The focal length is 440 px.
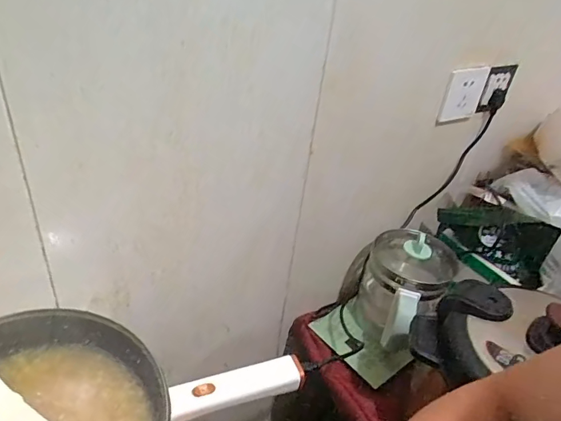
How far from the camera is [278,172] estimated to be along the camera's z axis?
2.321 feet

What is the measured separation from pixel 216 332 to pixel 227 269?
0.15m

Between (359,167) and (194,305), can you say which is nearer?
(194,305)

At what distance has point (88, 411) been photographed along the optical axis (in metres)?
0.51

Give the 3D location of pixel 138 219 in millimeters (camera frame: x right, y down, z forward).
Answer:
(-198, 12, 598)

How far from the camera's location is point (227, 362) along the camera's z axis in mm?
861

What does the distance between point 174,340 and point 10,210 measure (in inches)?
14.29

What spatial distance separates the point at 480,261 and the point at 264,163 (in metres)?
0.45

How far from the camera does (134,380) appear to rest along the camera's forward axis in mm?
558

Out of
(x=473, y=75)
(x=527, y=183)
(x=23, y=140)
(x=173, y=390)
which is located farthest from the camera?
(x=527, y=183)

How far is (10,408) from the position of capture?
1.308 feet

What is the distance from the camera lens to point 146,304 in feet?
2.28

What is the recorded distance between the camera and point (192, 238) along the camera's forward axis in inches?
25.75

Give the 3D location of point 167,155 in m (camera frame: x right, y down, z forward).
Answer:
(-0.150, -0.073, 0.575)

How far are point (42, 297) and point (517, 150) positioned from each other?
86.5 cm

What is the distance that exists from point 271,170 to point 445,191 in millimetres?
368

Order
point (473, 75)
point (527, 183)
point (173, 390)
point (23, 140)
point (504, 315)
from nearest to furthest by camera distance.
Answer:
point (23, 140)
point (173, 390)
point (504, 315)
point (473, 75)
point (527, 183)

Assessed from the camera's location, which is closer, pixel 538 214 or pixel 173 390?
pixel 173 390

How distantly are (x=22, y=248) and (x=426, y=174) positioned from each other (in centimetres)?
69.0

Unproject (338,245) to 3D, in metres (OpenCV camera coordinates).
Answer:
(0.118, 0.073, 0.928)

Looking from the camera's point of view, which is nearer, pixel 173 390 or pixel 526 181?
pixel 173 390

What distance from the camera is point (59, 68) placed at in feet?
1.53

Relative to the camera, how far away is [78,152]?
51.0 cm
